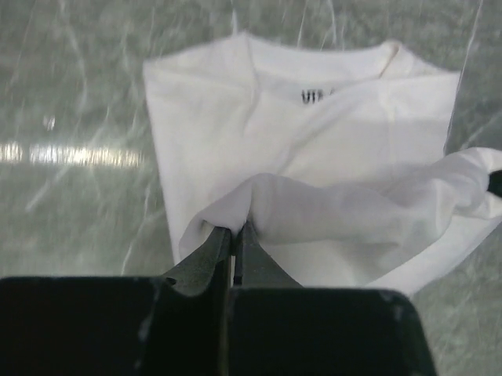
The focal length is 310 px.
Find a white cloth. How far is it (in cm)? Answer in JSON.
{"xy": [316, 145], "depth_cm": 28.4}
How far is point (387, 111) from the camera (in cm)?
30.4
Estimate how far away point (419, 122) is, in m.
0.316
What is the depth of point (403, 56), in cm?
31.1
